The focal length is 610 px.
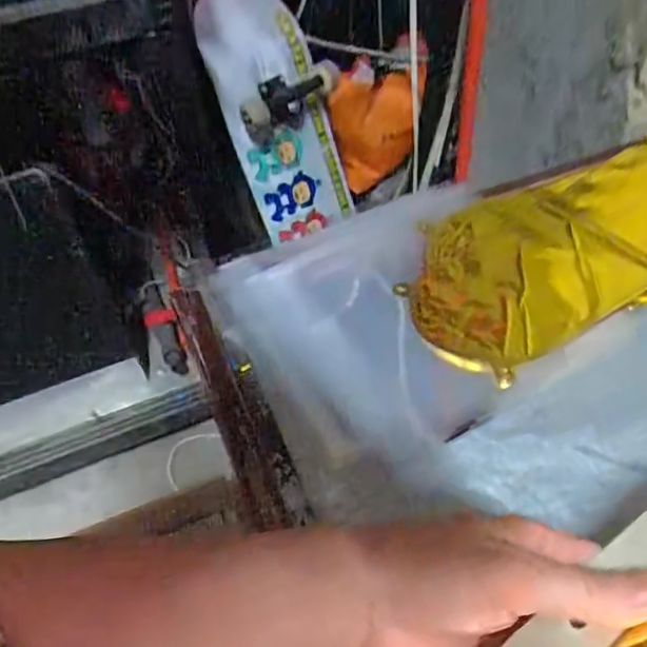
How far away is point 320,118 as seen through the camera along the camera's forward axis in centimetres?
118.3

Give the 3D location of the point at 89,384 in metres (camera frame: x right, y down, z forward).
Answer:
(-0.468, 0.121, 1.213)

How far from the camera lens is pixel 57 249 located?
1.076 metres

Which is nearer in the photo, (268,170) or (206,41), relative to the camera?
(206,41)

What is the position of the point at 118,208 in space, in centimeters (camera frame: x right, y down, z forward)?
(-36.2, -20.4, 107.4)

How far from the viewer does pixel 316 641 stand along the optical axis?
0.276 meters

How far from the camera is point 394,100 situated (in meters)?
1.520

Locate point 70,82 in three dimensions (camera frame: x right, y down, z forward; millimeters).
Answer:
(-305, -290, 732)

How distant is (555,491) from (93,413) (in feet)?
3.376

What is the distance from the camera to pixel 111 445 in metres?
1.193

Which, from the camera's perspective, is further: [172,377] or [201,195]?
[172,377]

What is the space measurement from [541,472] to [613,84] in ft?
1.446

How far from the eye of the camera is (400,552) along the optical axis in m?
0.268

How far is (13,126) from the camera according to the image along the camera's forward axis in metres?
0.815

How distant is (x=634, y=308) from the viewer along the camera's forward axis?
468mm

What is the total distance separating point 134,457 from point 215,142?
0.704 metres

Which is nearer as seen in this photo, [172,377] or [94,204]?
[94,204]

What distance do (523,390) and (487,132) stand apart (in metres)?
0.577

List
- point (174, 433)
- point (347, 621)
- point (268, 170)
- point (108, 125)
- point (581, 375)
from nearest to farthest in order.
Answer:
point (347, 621) → point (581, 375) → point (108, 125) → point (268, 170) → point (174, 433)

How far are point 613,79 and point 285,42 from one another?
68.9cm

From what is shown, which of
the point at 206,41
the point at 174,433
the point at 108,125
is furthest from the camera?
the point at 174,433

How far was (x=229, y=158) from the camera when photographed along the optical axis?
1020mm

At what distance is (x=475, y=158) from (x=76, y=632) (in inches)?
31.88
